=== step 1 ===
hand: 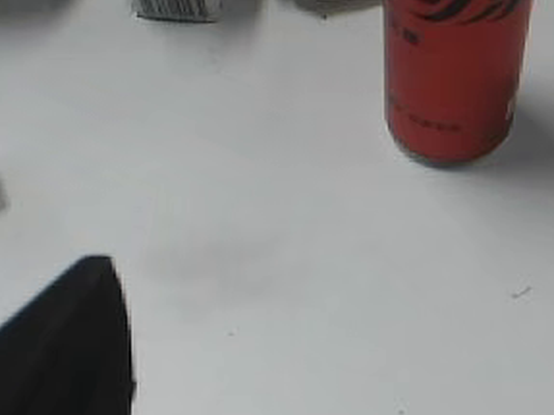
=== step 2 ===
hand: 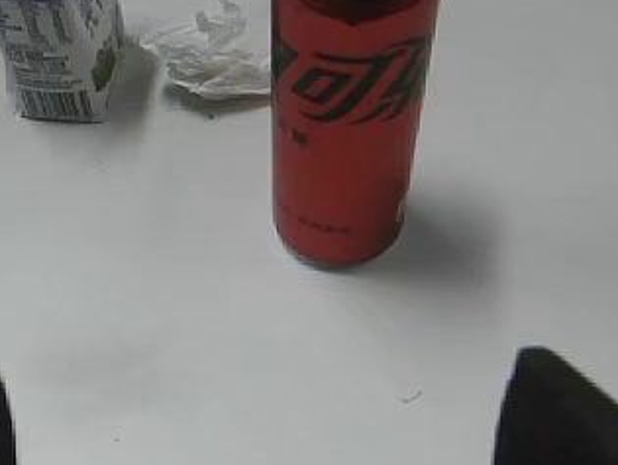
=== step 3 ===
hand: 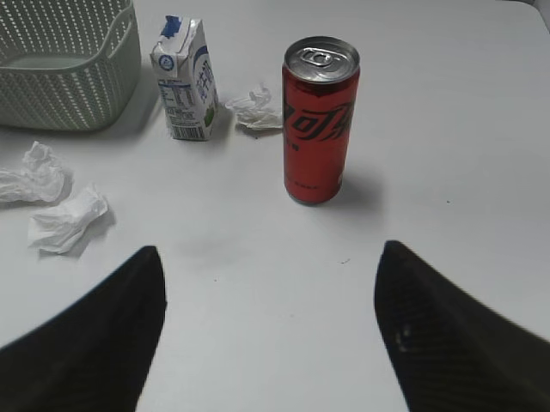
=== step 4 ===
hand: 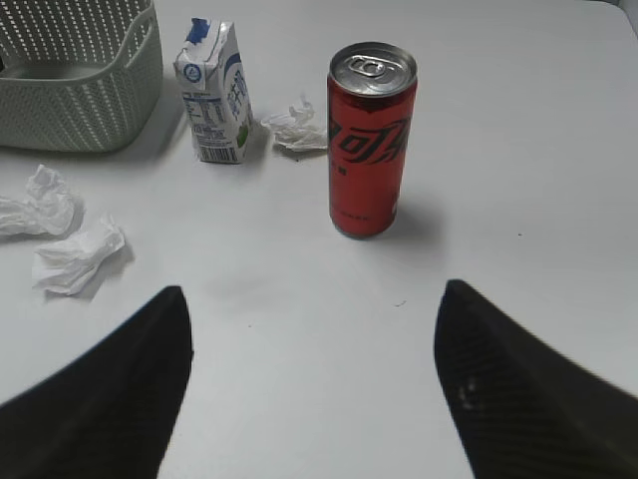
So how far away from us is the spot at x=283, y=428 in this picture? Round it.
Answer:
Roughly 31 centimetres.
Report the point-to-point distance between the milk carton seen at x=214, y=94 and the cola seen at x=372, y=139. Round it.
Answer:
Roughly 15 centimetres.
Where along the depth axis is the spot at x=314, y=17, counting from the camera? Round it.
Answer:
Roughly 60 centimetres.
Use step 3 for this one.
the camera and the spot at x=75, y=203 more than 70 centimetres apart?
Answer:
No.
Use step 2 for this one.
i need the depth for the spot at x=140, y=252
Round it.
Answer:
Roughly 41 centimetres.
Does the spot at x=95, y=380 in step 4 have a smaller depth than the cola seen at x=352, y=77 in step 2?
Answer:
Yes.
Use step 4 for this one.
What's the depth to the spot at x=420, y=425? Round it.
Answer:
Roughly 31 centimetres.
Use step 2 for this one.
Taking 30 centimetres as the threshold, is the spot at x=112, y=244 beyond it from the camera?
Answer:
Yes.
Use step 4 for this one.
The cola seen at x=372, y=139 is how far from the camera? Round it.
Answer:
Roughly 31 centimetres.
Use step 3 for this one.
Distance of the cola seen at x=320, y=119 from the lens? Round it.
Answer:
Roughly 31 centimetres.
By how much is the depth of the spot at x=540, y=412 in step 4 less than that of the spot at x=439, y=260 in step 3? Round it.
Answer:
29 centimetres.
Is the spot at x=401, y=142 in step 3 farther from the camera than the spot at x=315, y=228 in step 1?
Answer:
Yes.
